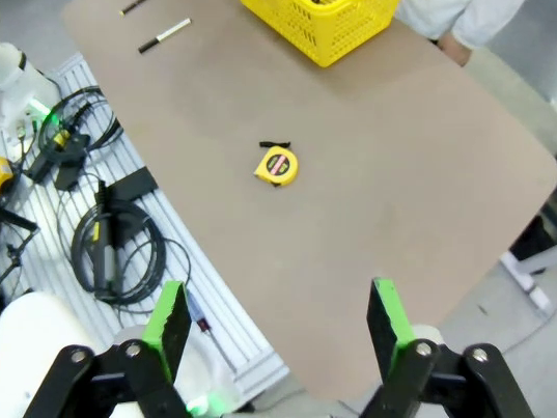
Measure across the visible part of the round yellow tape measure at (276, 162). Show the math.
True size ≈ 7.2 cm
Opposite edges: (276, 143), (276, 185)
Size in the image = 185 - 143 = 42 px
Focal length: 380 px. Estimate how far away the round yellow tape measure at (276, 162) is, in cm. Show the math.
Distance = focal length × true size / size in the image = 380 × 7.2 / 42 = 65.1 cm
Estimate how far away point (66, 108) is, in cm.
98.6
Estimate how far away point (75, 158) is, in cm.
89.0
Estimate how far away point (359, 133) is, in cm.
62.9
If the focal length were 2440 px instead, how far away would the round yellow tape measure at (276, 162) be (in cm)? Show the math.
Distance = focal length × true size / size in the image = 2440 × 7.2 / 42 = 418.3 cm
